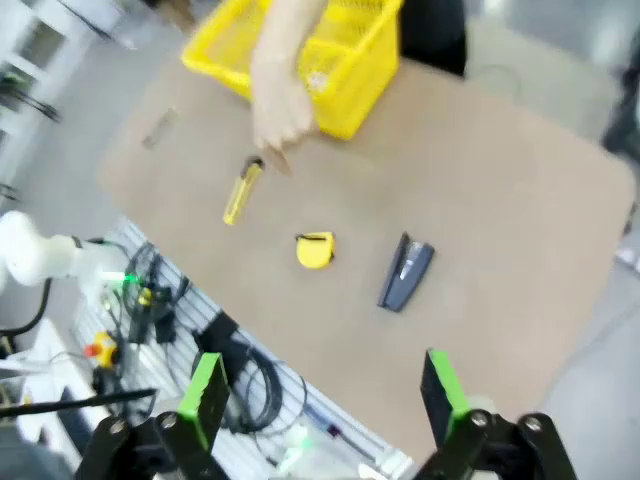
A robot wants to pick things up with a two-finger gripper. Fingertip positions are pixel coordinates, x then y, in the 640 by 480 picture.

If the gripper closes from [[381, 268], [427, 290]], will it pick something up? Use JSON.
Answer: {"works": true}

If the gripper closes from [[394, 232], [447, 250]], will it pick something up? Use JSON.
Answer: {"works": false, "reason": "off_balance"}

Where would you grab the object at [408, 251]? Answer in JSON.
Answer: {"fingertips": [[386, 268], [427, 284]]}

